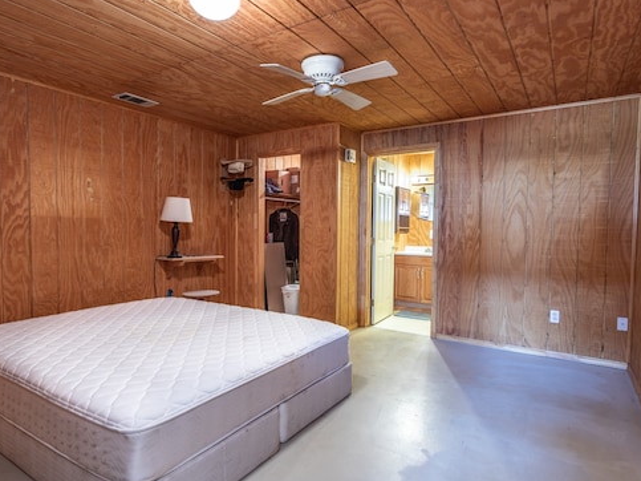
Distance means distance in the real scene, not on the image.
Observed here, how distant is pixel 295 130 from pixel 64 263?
2.78 meters

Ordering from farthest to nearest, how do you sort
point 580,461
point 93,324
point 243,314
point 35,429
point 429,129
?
point 429,129 → point 243,314 → point 93,324 → point 580,461 → point 35,429

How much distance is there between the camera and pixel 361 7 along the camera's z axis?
208cm

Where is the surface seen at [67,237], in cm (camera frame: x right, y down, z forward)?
(-225, -3, 330)

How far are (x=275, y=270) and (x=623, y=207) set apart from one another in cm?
394

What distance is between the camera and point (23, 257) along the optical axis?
300 cm

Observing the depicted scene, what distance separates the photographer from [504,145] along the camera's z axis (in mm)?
4142

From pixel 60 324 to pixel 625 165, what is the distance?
477cm

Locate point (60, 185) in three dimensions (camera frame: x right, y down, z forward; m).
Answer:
(-2.27, -0.48, 3.26)

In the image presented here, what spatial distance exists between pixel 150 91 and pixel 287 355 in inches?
99.3

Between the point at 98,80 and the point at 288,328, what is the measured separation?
8.03 feet

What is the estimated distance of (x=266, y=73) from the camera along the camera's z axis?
115 inches

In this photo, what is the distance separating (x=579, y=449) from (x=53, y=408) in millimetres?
2728

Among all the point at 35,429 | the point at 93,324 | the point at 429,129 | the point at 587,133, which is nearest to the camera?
the point at 35,429

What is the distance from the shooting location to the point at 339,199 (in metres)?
4.38

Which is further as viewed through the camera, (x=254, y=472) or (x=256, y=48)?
(x=256, y=48)

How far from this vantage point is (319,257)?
4486 millimetres

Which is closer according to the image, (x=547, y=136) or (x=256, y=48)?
(x=256, y=48)

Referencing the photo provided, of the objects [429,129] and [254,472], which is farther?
[429,129]

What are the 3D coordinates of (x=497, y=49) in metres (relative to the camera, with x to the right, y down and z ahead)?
(1.12, -1.22, 2.64)

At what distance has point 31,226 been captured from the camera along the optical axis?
3.05 metres

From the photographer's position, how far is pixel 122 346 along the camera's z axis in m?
2.20

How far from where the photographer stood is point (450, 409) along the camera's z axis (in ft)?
8.96
